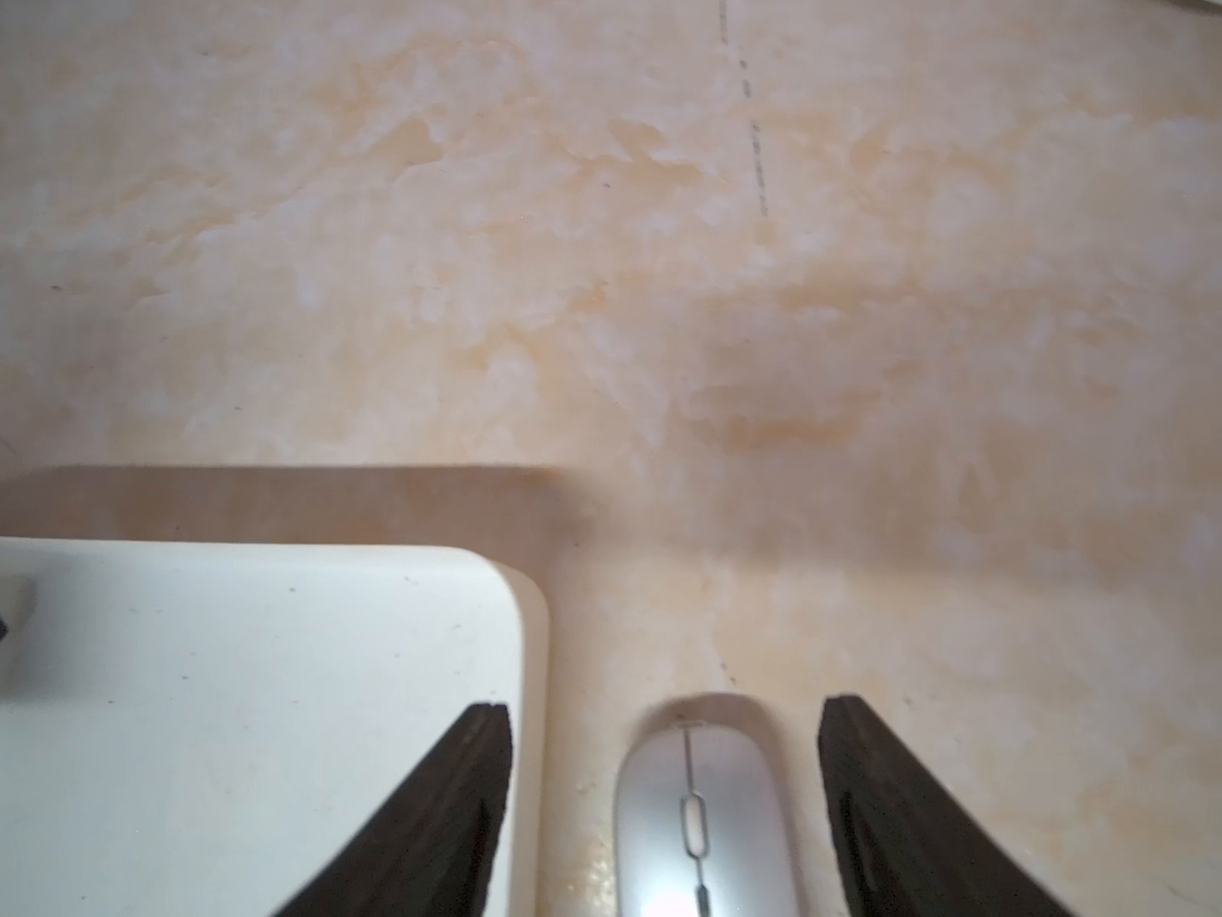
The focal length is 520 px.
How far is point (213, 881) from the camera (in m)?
0.199
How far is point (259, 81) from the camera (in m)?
0.275
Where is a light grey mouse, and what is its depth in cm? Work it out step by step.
Position in the image: (702, 837)
Opposite edges: (615, 820), (782, 820)
Apparent span = 782 - 615 = 167 px
Physical span ≈ 5.4 cm
Distance from the camera = focal length * physical span / apparent span = 520 * 5.4 / 167 = 16.8 cm
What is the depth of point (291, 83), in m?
0.271
